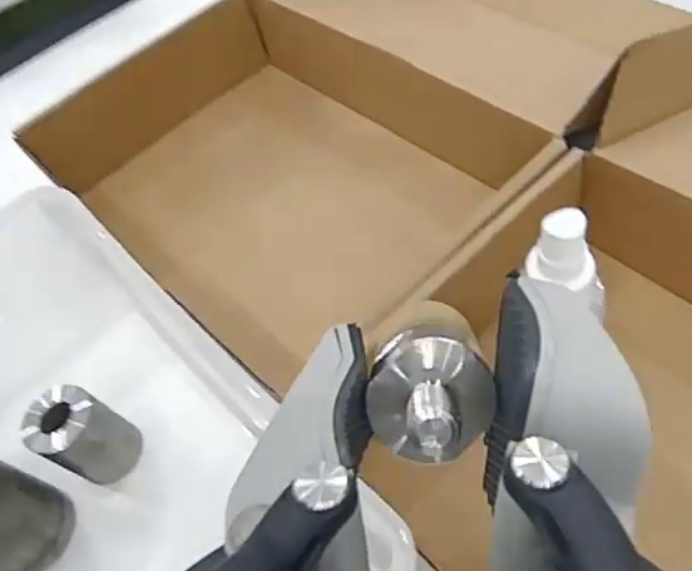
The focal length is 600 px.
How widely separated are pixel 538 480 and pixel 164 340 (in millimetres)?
350

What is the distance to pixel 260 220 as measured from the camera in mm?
442

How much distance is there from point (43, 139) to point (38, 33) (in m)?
0.824

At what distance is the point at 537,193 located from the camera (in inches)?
12.03

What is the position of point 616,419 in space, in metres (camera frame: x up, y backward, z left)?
(-0.023, -0.094, -0.044)

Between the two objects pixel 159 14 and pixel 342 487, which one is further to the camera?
pixel 159 14

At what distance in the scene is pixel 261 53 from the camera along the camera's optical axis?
54.4cm

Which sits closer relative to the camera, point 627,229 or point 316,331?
point 627,229

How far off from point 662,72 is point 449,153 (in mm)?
149

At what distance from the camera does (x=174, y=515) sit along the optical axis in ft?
1.084

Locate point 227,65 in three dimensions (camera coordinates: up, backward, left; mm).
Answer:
(181, -531, 100)

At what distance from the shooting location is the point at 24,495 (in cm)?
31.4

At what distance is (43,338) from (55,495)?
10.4cm

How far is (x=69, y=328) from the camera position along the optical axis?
1.338ft

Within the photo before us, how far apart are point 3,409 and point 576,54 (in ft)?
1.575

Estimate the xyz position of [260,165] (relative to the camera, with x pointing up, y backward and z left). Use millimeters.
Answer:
(90, -478, 67)

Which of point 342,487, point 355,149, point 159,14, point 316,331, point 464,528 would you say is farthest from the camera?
point 159,14

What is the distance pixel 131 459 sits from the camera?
0.351 m

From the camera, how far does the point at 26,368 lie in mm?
403

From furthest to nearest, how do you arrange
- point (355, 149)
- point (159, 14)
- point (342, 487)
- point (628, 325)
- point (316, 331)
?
point (159, 14) → point (355, 149) → point (316, 331) → point (628, 325) → point (342, 487)

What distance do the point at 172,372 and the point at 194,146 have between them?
0.204 meters

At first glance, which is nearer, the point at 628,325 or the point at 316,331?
the point at 628,325

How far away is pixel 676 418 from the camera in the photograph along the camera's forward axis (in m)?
0.282
